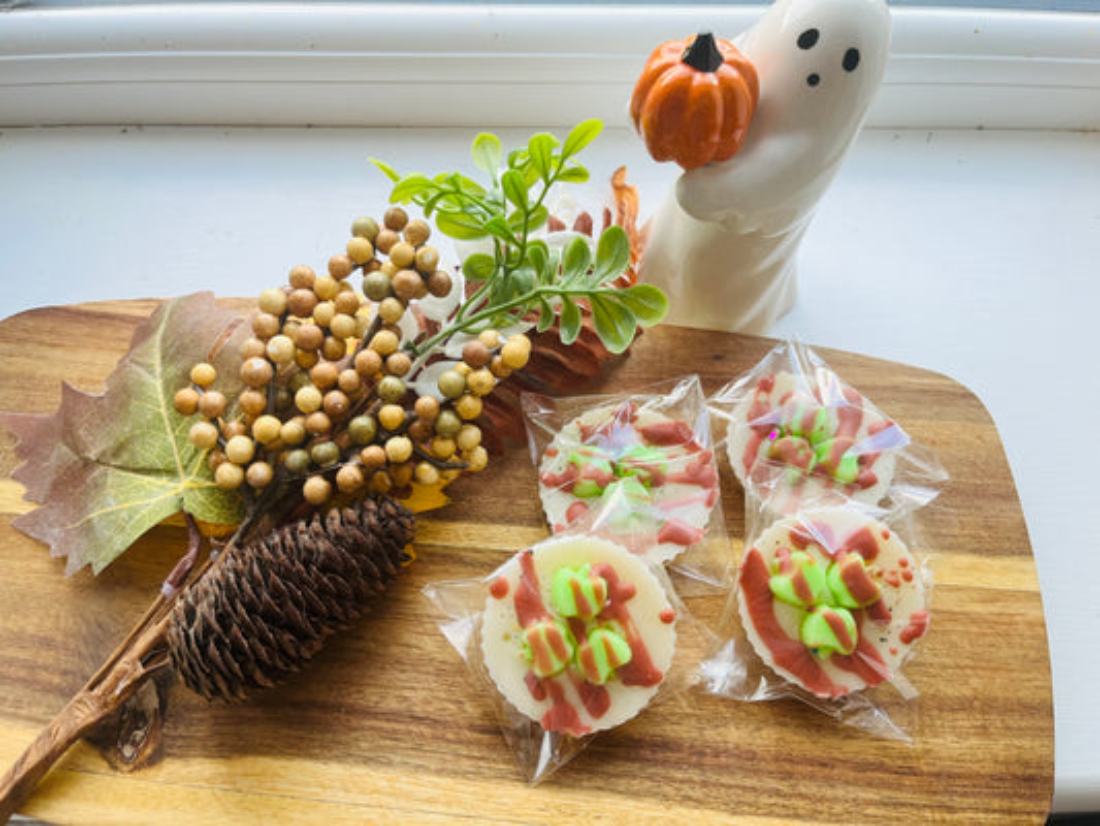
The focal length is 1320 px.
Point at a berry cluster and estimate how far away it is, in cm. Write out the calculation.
Pixel: (347, 380)
Edge pixels: (211, 455), (521, 335)
Size in the image = sqrt((521 - 211)**2 + (455 - 335)**2) = 332 px
Physical size ~ 11.4 cm
Distance from the camera = focal length * physical size / size in the image = 1320 * 11.4 / 332 = 45.3 cm
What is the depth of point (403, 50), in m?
0.602
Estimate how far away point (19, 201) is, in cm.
62.1
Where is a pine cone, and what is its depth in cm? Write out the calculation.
Pixel: (285, 597)
Edge pixels: (176, 672), (407, 511)
Size in the image = sqrt((407 - 176)**2 + (672 - 511)**2) = 282 px
Physical size ~ 9.1 cm
Distance from the camera = focal length * physical size / size in the image = 1320 * 9.1 / 282 = 42.6 cm
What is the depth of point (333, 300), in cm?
46.0
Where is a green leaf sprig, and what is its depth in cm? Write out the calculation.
Pixel: (529, 255)
Edge pixels: (374, 162), (634, 335)
Size in the image = sqrt((634 - 374)**2 + (335 - 162)**2) = 312 px
Physical size ~ 10.8 cm
Distance from the camera = focal length * physical size / size in the image = 1320 * 10.8 / 312 = 45.7 cm
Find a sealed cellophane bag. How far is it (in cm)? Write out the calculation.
Pixel: (572, 634)
Edge pixels: (494, 711), (653, 537)
Size in the image = sqrt((653 - 494)**2 + (711 - 537)**2) = 236 px
Physical size ~ 8.0 cm
Distance from the camera = focal length * physical size / size in the image = 1320 * 8.0 / 236 = 44.7 cm
